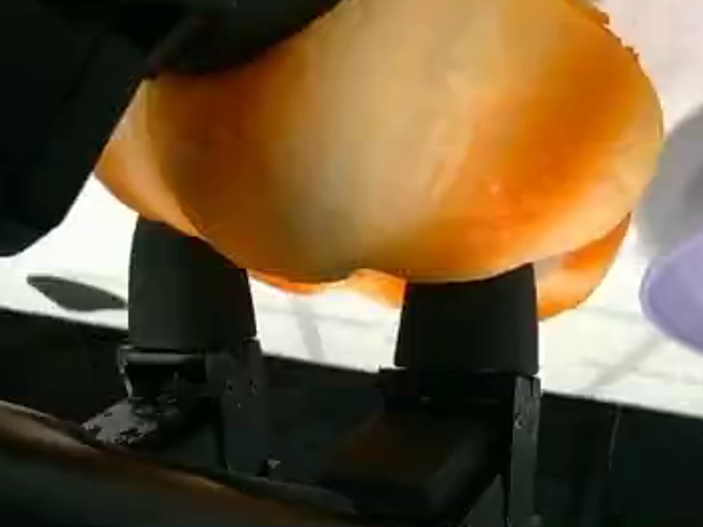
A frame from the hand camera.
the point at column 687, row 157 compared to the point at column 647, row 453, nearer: the point at column 687, row 157
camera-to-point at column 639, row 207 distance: 230mm
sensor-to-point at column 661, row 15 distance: 152mm
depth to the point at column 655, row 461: 706mm
